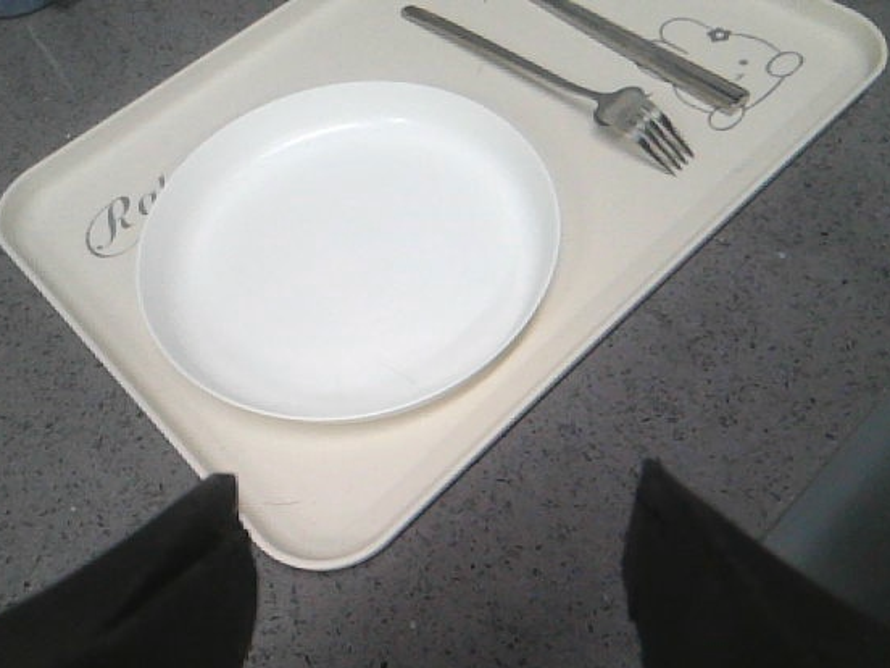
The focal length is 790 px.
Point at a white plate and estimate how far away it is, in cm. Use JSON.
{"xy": [350, 249], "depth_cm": 36.4}
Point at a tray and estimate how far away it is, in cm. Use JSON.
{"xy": [328, 491], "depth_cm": 30.5}
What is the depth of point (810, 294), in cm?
33.0
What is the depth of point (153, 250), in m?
0.360
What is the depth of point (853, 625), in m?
0.075
